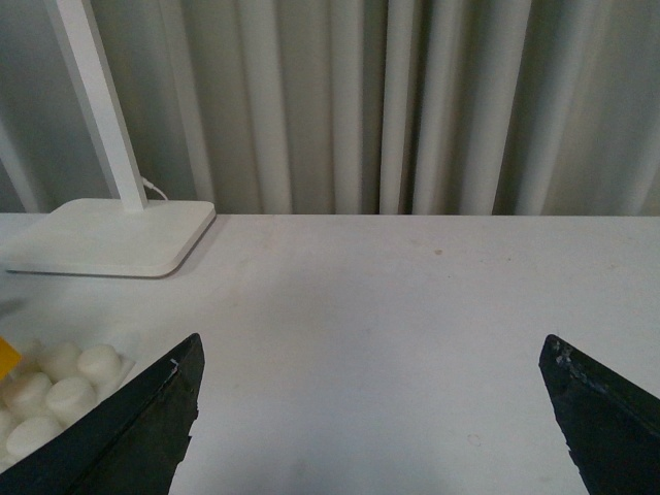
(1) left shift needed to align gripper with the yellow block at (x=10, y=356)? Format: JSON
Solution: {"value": true}
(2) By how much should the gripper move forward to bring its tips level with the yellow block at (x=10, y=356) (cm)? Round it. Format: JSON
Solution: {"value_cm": 11}
